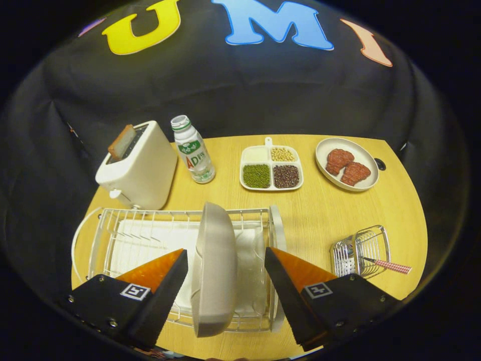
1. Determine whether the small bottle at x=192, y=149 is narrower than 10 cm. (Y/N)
Y.
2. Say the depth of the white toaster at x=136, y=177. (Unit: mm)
295
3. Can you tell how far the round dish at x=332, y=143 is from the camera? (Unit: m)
0.425
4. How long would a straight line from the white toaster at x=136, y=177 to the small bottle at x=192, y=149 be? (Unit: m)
0.134
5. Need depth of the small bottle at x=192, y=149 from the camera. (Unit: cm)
33.2
